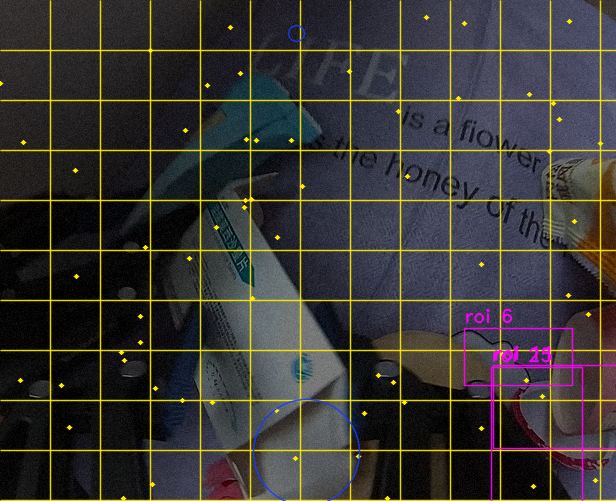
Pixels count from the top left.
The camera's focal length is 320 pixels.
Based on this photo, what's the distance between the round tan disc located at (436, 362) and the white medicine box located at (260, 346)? I'd say 7.3 centimeters.
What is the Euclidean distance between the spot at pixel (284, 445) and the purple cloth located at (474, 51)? Close to 22.2 centimeters.
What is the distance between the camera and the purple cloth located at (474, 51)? 14.8 centimeters, roughly.
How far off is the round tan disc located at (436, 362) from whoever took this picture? The depth is 11.9 centimeters.
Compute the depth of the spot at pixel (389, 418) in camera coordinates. Roughly 6.8 centimeters.
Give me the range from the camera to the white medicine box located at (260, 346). 10.5 centimeters, roughly.
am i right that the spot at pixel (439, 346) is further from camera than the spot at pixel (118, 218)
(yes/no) no
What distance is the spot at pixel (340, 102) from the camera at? It's about 16.7 centimeters away.
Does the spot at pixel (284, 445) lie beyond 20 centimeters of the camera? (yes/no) no
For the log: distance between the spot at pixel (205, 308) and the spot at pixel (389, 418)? About 8.2 centimeters.
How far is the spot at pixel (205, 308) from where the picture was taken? Roughly 12.1 centimeters from the viewpoint.
